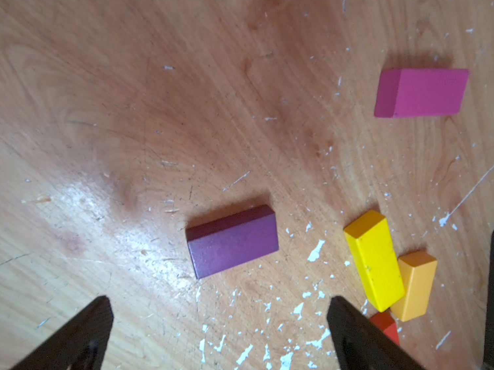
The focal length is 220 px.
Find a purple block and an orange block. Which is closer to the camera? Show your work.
Purple block: pixel (233, 241), depth ≈ 14.0 cm
Orange block: pixel (415, 287), depth ≈ 20.2 cm
Comparison: 14.0 < 20.2
Closer: purple block
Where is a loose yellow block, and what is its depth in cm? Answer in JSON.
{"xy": [374, 260], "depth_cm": 17.8}
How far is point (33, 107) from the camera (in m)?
0.106
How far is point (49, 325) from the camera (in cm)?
13.9
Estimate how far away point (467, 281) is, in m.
0.249
